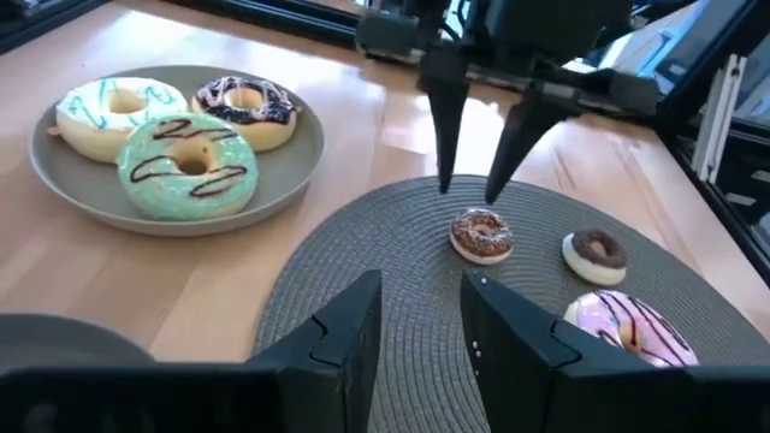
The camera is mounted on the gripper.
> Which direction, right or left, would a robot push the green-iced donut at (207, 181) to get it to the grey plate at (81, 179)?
left
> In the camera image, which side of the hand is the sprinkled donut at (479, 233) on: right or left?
right
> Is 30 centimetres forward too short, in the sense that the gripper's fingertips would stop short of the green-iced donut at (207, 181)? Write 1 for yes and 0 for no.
0
